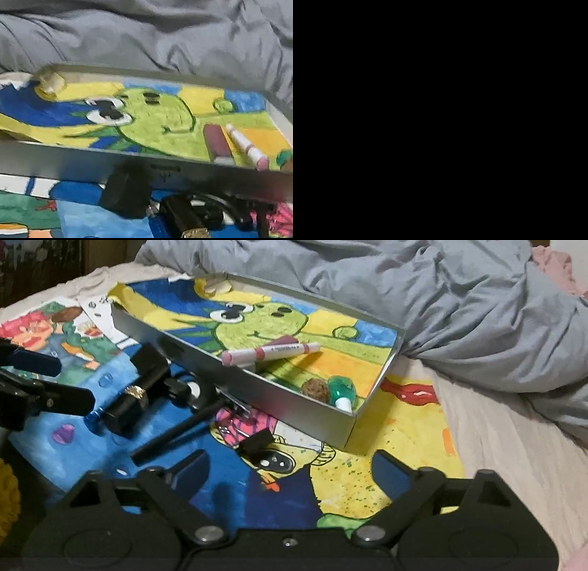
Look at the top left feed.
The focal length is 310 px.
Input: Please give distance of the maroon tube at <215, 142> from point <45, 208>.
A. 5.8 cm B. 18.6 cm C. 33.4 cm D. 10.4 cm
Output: B
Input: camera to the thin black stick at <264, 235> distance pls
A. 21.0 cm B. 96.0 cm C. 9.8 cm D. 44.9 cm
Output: A
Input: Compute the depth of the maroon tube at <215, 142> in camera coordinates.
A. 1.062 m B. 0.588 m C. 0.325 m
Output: C
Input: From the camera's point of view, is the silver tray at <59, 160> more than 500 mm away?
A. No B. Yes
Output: A
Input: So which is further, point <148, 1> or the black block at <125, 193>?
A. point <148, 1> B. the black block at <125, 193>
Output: A
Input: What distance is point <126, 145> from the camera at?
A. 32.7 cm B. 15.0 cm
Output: A
